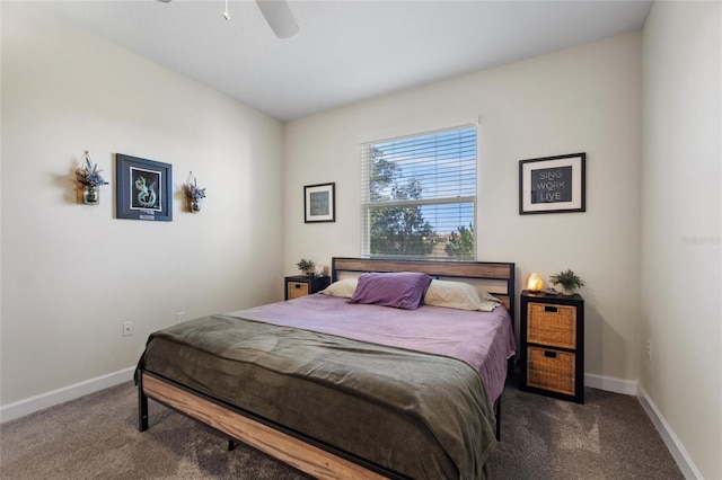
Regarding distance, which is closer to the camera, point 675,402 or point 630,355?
point 675,402

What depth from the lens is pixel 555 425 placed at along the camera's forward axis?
1997 mm

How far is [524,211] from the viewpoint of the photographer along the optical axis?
2.80 meters

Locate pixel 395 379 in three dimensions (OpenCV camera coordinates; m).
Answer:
(0.13, 0.54, 1.20)

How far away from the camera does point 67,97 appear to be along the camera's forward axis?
2355 millimetres

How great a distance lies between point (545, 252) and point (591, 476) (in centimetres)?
164

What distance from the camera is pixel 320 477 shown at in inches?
48.5

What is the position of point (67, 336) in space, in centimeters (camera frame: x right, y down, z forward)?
(-223, 73, 237)

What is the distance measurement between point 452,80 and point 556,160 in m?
1.27

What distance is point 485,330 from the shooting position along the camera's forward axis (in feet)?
6.40

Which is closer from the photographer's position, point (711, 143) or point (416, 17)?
point (711, 143)

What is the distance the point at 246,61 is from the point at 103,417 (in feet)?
9.88

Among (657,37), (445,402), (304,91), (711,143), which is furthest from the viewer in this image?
(304,91)

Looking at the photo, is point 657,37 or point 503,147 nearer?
point 657,37

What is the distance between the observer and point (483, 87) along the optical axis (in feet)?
9.82

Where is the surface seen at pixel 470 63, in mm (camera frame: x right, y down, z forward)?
(1011, -1622, 2873)

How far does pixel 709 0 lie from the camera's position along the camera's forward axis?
143 cm

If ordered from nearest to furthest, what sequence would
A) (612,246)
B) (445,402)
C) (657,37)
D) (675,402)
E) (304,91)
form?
(445,402), (675,402), (657,37), (612,246), (304,91)

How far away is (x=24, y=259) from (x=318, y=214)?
2.60 meters

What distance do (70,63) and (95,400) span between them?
2.56 metres

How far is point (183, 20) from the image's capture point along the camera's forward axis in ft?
7.63

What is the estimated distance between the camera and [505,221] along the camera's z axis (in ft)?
9.51

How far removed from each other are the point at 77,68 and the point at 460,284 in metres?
3.53
